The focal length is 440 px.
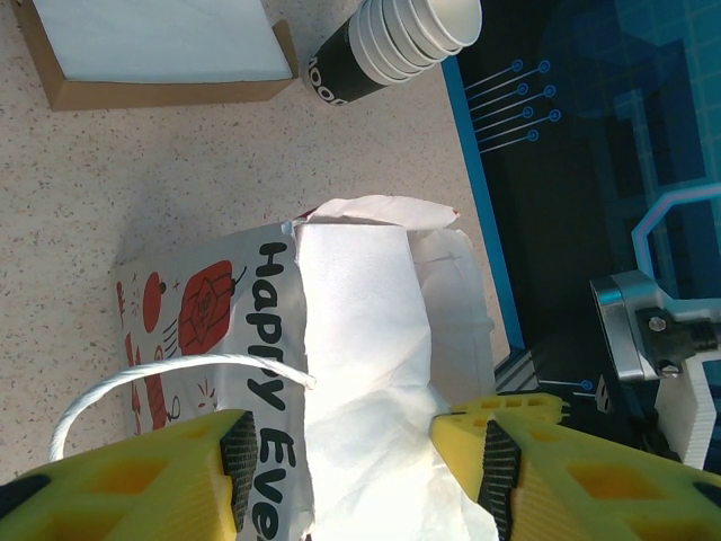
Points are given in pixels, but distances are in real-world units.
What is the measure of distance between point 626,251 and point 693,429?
55.3 centimetres

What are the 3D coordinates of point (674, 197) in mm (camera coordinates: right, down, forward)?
(422, -97, 584)

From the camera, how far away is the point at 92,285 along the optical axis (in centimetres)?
34.5

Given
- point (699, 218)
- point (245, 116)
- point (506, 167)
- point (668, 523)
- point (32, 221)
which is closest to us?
point (668, 523)

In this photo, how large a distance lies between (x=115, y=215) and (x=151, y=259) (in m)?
0.110

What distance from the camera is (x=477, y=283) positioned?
0.251 metres

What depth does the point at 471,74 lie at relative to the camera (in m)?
0.734

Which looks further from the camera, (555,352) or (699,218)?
(555,352)

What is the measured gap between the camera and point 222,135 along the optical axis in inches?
17.02

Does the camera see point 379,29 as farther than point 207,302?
Yes

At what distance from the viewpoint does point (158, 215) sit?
1.260 feet

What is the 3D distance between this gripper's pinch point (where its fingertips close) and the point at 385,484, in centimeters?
11.6

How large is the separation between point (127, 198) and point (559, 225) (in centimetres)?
61.5

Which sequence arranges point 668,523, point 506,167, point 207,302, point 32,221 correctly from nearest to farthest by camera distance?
1. point 668,523
2. point 207,302
3. point 32,221
4. point 506,167

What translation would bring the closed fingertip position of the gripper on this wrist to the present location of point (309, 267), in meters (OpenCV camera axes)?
(-0.021, -0.035, 0.074)

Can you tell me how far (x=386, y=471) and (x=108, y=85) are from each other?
32.7 centimetres

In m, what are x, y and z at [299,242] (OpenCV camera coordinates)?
(-0.023, -0.010, 0.166)

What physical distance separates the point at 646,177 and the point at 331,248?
1.970ft

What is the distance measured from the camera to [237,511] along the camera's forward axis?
8.4 centimetres

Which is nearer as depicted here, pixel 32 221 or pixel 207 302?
pixel 207 302

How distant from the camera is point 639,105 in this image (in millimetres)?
585

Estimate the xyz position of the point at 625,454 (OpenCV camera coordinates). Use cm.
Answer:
(4.2, 2.9, 6.9)

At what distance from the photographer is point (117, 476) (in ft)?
0.227

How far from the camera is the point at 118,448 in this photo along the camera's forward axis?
71 millimetres

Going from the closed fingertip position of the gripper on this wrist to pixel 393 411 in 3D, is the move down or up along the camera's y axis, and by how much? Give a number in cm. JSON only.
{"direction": "down", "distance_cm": 2.9}

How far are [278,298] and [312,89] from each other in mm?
399

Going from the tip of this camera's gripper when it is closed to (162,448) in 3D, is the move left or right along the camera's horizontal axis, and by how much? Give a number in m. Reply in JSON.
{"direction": "left", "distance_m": 0.034}
